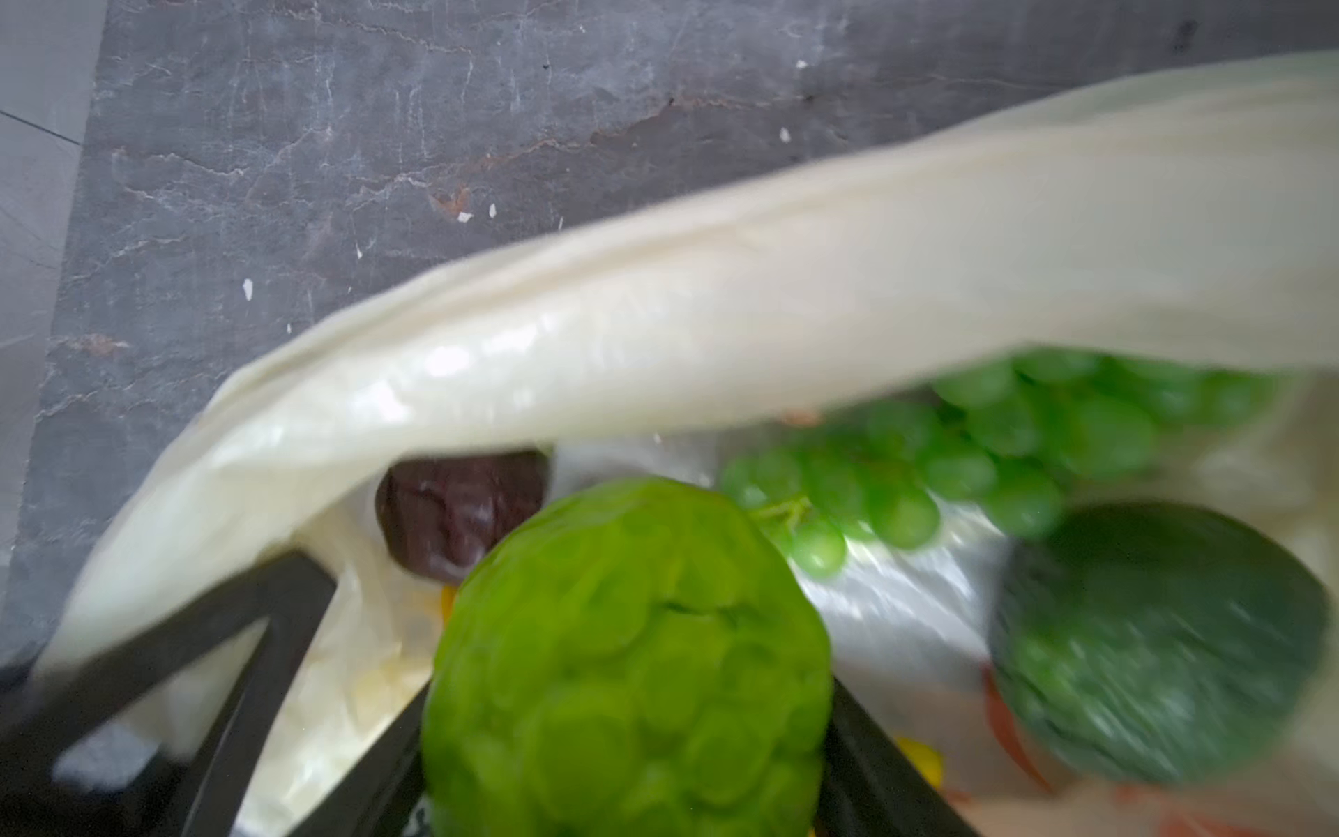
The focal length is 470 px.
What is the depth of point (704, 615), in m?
0.069
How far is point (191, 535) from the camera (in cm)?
9.6
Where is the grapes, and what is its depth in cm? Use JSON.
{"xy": [973, 455], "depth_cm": 13.1}
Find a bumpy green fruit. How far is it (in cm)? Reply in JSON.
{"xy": [629, 667], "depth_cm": 6.4}
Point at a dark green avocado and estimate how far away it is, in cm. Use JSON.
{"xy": [1159, 646], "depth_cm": 10.6}
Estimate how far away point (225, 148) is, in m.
0.247
